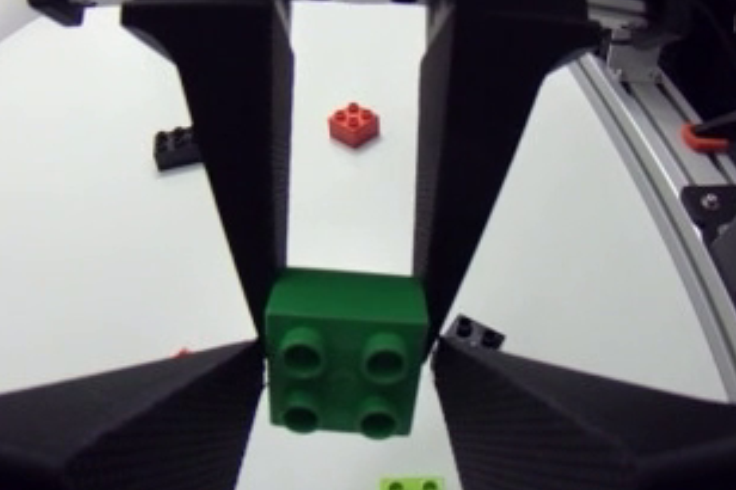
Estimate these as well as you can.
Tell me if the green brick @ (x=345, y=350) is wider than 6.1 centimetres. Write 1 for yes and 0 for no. 0
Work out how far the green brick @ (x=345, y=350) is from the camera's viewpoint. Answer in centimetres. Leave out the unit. 10.4
